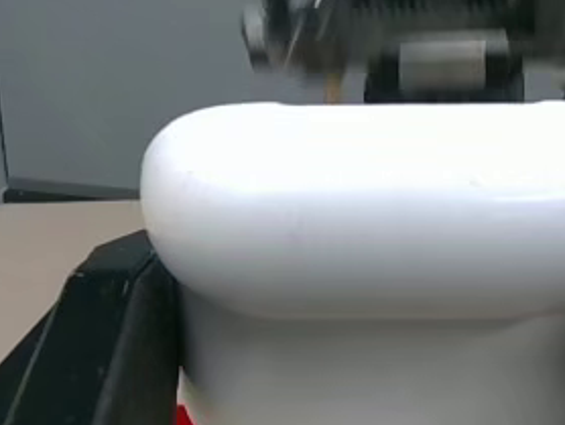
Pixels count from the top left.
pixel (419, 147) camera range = 0.076 m
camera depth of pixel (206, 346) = 0.091 m
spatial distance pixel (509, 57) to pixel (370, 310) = 0.091 m
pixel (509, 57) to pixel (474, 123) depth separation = 0.075 m
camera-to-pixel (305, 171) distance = 0.075 m
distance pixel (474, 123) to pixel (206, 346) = 0.039 m
